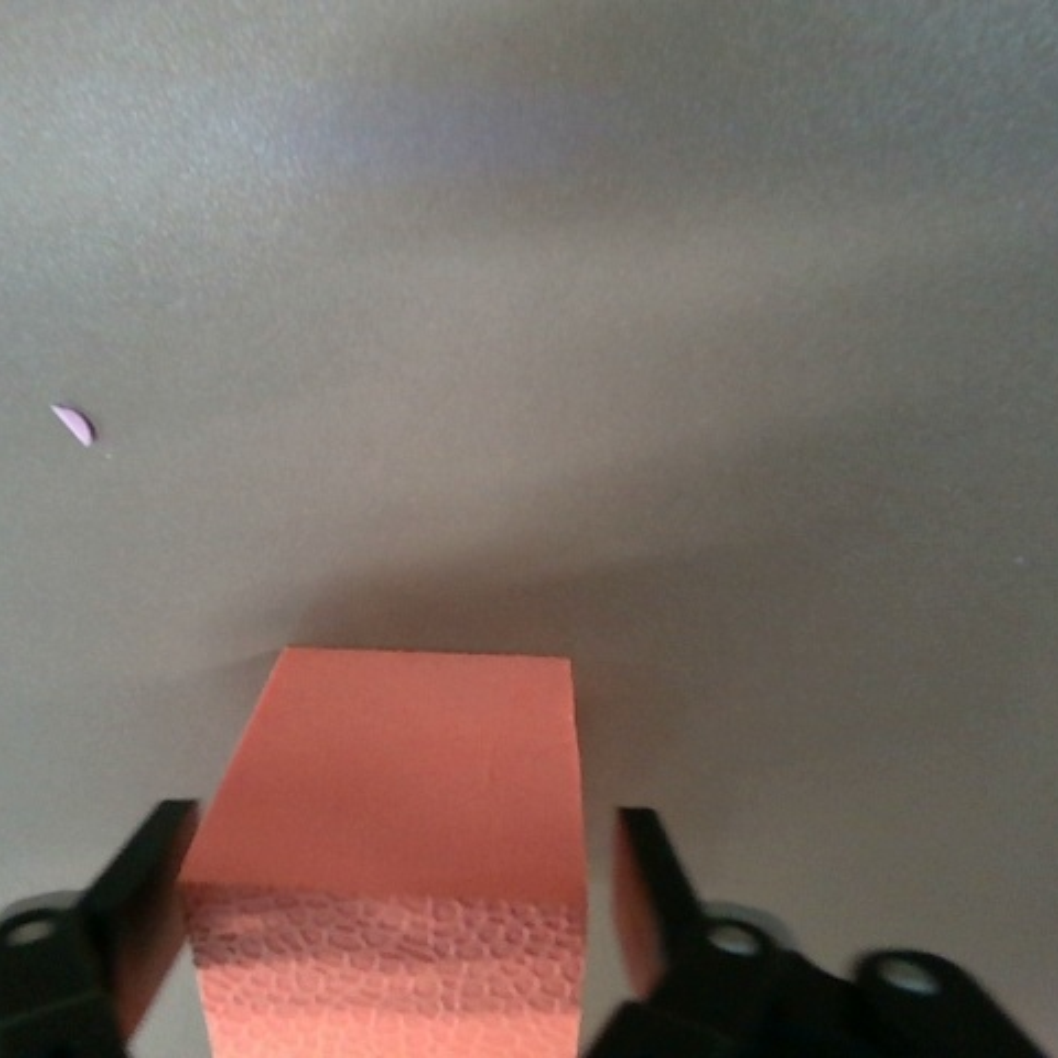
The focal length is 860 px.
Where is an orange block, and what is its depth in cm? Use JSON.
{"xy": [382, 880], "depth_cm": 11.1}
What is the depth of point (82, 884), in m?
0.205
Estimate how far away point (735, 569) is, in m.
0.158
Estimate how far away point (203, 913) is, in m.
0.115
